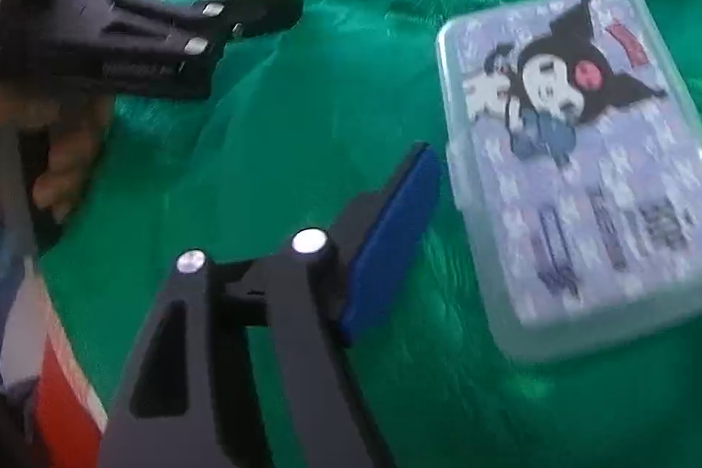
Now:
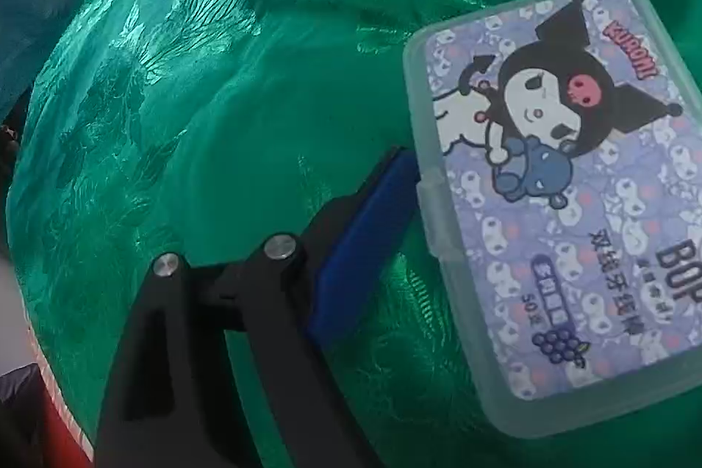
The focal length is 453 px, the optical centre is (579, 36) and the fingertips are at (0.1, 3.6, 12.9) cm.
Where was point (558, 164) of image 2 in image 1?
[564, 132]
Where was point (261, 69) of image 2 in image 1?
[296, 49]
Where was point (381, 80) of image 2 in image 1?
[410, 62]
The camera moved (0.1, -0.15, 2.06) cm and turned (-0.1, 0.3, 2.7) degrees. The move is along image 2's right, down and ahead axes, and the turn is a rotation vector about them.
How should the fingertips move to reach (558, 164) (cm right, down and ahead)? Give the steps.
Same point in image 1: (564, 132)
Lens distortion: small
Corrected for the turn = (564, 132) rotated by (0.1, -0.3, -2.7) degrees = (566, 132)
Disparity in y = 132 − 164 = -32 px
Pixels from centre = 132 − 36 = 96 px
Depth = (focal length × move down − pixels from centre × move ahead) / disparity = (453 × (-0.15) − 96 × 2.06) / (-32) = (-67.95 − 197.76) / (-32) = -265.71 / (-32) = 8.3 cm
Right of the camera = (x − centre x) × depth / focal length = (558 − 579) × 8.3 / 453 = -0.4 cm
Down from the camera = (y − centre y) × depth / focal length = (164 − 36) × 8.3 / 453 = 2.3 cm
From the fingertips = (right, down, depth) − fingertips = (-0.4, 2.3, 8.3) − (0.1, 3.6, 12.9) = (-0.5, -1.3, -4.6) cm
Would closing now pinch that exact spot? no
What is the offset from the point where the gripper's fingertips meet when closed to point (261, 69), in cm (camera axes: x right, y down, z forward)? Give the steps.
Same point in image 1: (296, 49)
Lens distortion: too large to triangulate
Estimated depth ≈ 13.1 cm
Right of the camera ≈ -11.3 cm
Down from the camera ≈ 1.2 cm
From the fingertips = (right, down, depth) − fingertips = (-11.3, 1.2, 13.1) − (0.1, 3.6, 12.9) = (-11.4, -2.4, 0.2) cm
Would closing now pinch that exact spot? no
